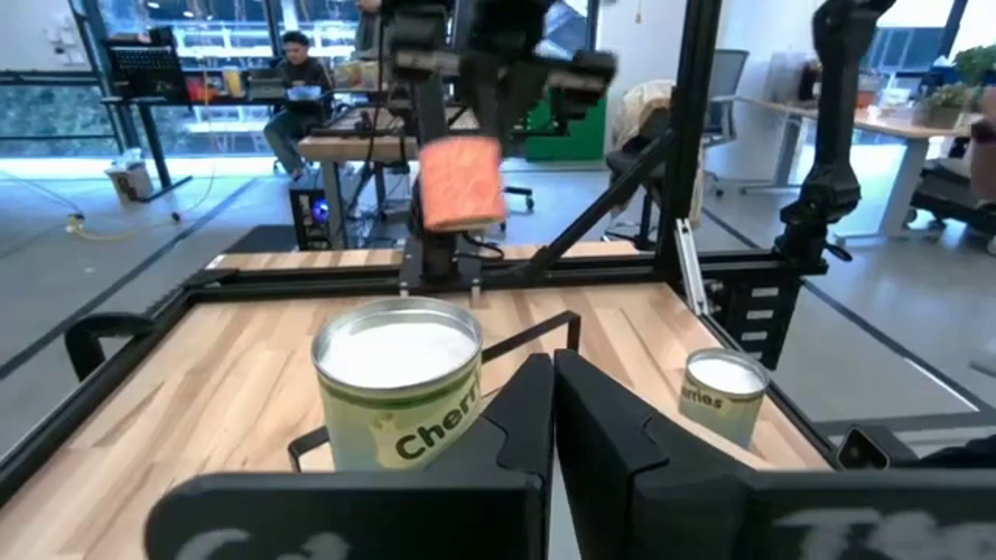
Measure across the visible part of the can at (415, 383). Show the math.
True span: about 5.8 cm
Endpoints: (319, 383), (478, 383)
Span in pixels = 478 - 319 = 159 px
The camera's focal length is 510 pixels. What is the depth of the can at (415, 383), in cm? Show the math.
Distance from the camera = focal length * true span / span in pixels = 510 * 5.8 / 159 = 18.6 cm
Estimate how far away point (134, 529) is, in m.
0.403
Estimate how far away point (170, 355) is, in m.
0.624
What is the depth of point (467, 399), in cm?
19.2
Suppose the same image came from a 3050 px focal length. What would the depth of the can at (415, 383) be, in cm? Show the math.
Distance from the camera = focal length * true span / span in pixels = 3050 * 5.8 / 159 = 111.3 cm
